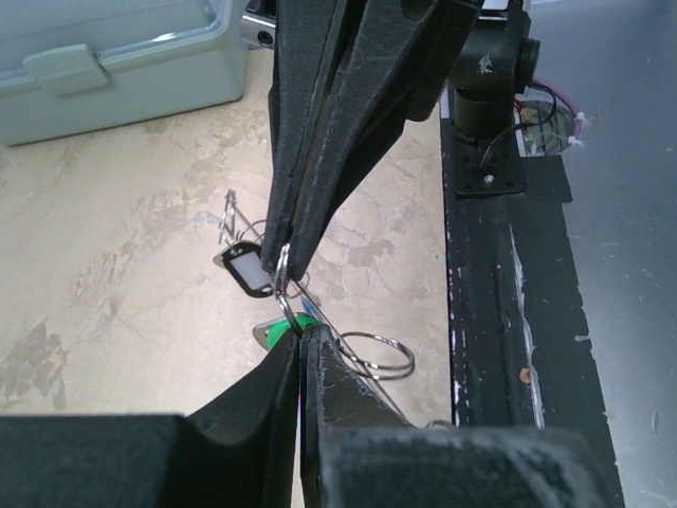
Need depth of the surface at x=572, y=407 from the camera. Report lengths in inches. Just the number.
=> 13.6
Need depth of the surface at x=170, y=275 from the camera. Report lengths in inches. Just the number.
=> 19.5
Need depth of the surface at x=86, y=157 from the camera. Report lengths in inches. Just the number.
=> 25.4
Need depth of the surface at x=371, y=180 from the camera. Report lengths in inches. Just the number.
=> 20.6
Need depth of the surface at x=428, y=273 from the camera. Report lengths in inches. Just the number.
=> 17.4
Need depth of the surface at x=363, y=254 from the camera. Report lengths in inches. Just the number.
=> 18.4
